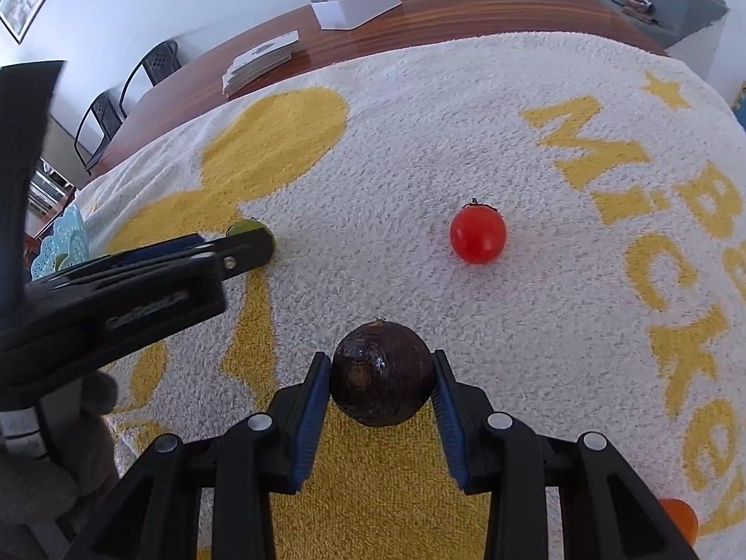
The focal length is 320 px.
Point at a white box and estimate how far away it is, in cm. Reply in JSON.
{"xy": [357, 9], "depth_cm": 31.0}
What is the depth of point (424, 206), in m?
0.17
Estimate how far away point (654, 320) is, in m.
0.11
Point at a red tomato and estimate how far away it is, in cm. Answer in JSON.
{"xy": [478, 236], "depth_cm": 13.7}
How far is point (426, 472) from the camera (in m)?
0.12
